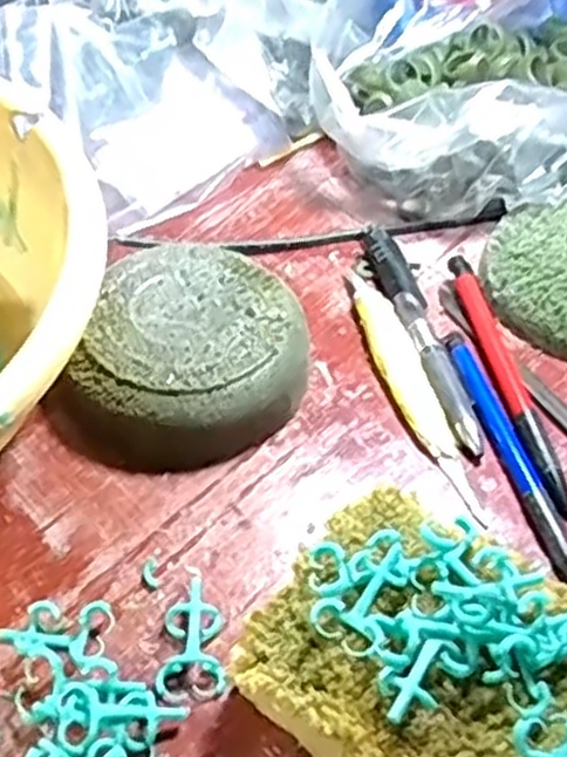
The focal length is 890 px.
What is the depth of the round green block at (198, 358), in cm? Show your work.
Edges: (55, 387), (307, 387)
Physical size across the line of sight ~ 10.8 cm
Size in pixels = 307 - 55 = 252 px
Depth = focal length * physical size / size in pixels = 890 * 10.8 / 252 = 38.1 cm
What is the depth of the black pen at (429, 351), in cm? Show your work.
Edges: (369, 228), (483, 456)
Physical size across the line of sight ~ 11.8 cm
Size in pixels = sqrt((483 - 369)**2 + (456 - 228)**2) = 255 px
Depth = focal length * physical size / size in pixels = 890 * 11.8 / 255 = 41.2 cm
